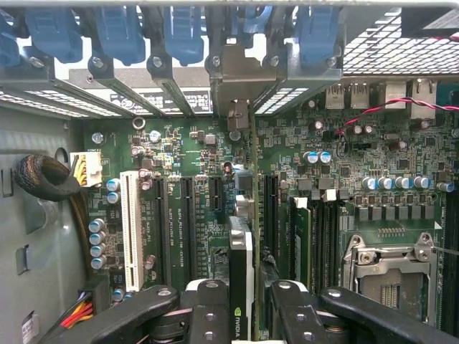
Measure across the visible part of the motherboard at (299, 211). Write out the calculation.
Physical span ~ 27.1 cm
Edges: (89, 225), (445, 202)
Span in the image = sqrt((445 - 89)**2 + (225 - 202)**2) = 357 px
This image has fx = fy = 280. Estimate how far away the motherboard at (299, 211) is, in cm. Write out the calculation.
Distance = focal length * physical span / span in the image = 280 * 27.1 / 357 = 21.3 cm
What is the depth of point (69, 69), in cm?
10.0
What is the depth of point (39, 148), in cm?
16.5
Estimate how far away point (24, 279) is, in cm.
15.1
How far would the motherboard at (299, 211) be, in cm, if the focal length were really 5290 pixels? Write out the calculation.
Distance = focal length * physical span / span in the image = 5290 * 27.1 / 357 = 401.6 cm
